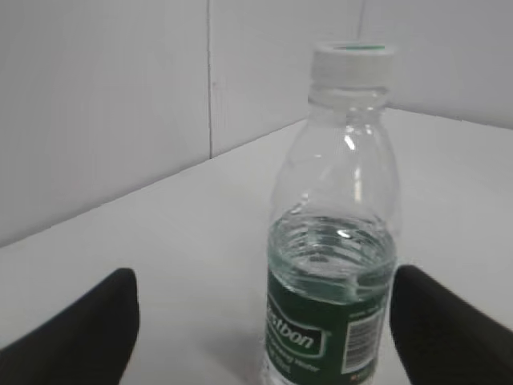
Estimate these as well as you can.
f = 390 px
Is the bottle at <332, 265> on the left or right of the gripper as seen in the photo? right
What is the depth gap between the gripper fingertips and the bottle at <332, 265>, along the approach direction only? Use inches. 1.7 in
